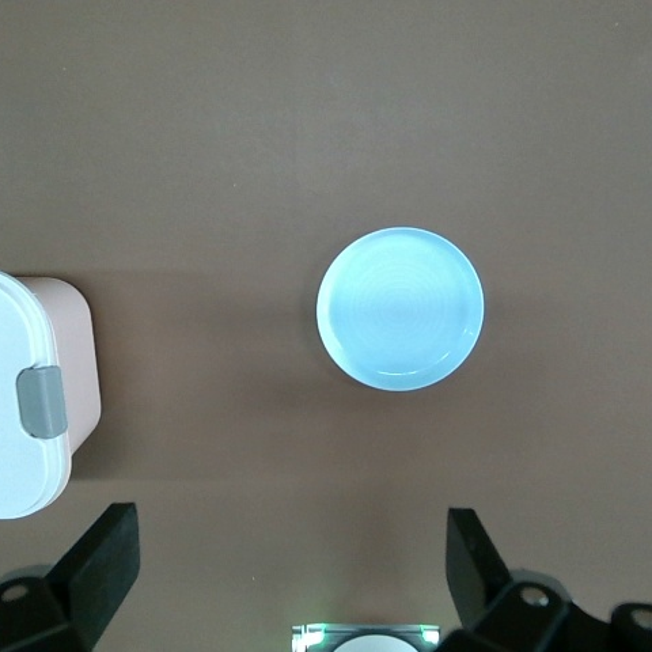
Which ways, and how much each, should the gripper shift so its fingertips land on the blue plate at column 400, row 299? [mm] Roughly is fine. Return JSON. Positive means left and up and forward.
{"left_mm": -91, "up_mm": 42, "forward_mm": 434}
